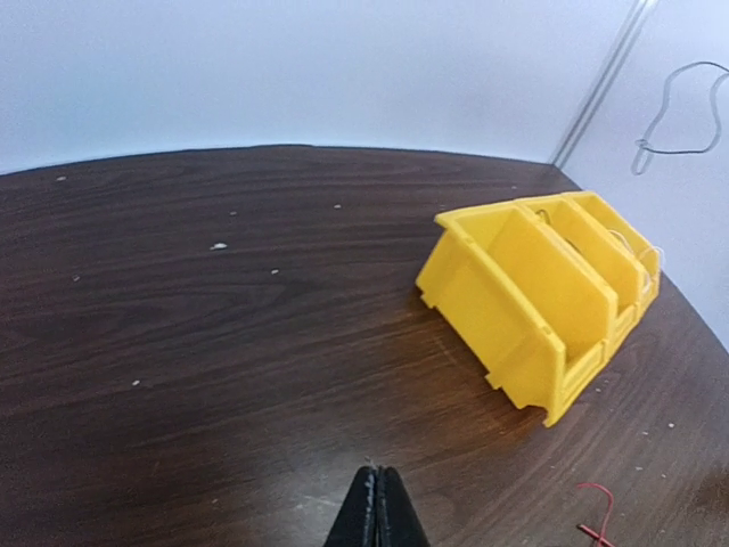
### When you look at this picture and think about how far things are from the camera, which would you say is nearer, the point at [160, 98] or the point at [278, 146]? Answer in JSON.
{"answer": "point at [160, 98]"}

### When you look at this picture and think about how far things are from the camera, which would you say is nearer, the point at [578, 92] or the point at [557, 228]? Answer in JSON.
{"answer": "point at [557, 228]"}

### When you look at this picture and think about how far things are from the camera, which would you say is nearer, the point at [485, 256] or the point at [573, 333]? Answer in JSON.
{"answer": "point at [485, 256]"}

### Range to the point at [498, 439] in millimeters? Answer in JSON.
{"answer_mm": 262}

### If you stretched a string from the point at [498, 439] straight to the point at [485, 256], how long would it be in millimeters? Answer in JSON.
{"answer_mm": 137}

